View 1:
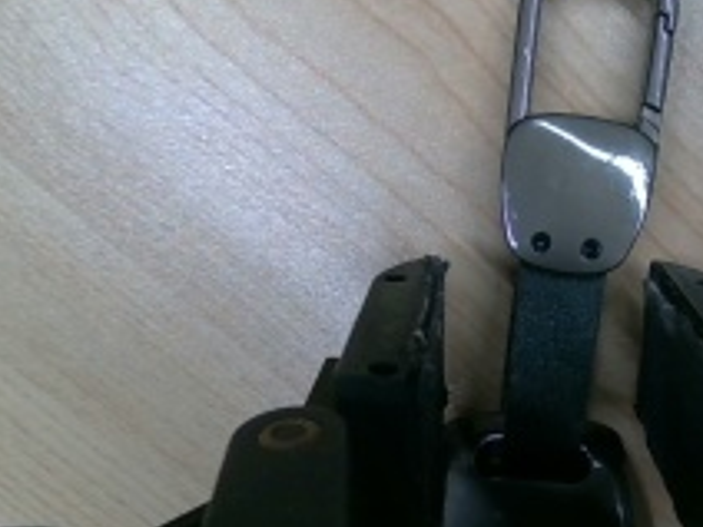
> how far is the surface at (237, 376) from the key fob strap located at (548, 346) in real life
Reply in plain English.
2.2 in
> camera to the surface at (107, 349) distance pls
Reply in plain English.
It's 5.0 in away.
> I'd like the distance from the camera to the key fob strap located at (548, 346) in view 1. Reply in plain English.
It's 3.4 in away.
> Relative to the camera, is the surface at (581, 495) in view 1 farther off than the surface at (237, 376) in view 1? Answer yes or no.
no
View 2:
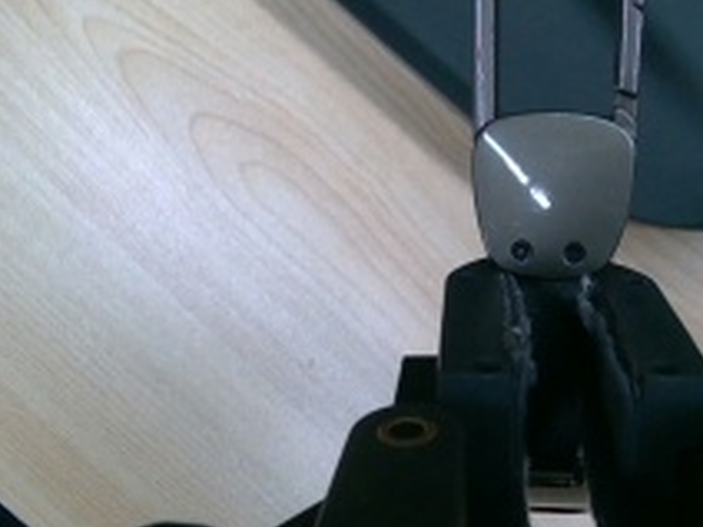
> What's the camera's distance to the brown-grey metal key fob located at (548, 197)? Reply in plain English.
About 3.6 in.
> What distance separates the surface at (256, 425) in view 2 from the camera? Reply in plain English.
Depth: 9.5 in.
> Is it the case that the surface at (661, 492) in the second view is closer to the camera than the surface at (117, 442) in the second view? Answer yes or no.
yes
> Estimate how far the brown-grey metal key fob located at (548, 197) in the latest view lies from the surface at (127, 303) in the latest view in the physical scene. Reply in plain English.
Approximately 7.2 in.
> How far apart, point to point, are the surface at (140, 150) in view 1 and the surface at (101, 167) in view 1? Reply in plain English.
~0.3 in
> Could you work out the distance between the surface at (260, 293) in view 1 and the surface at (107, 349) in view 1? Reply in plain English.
Roughly 1.1 in.
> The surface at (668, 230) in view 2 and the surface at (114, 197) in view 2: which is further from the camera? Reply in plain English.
Looks like the surface at (114, 197) in view 2.
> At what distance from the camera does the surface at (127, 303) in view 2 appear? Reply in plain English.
Roughly 9.7 in.
